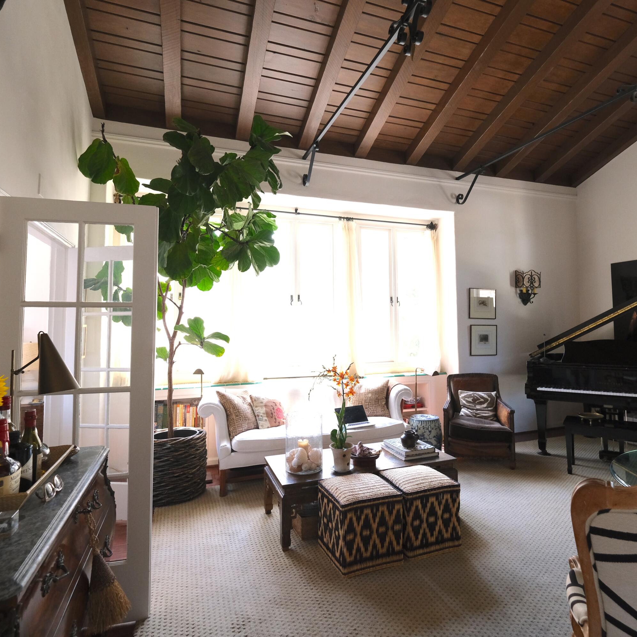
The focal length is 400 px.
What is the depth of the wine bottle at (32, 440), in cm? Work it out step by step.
Opposite edges: (26, 411), (38, 480)
Physical size ≈ 23.3 cm
Size in the image = √((38 − 26)² + (480 − 411)²) = 70 px
Depth = focal length × physical size ÷ size in the image = 400 × 23.3 ÷ 70 = 133.1 cm
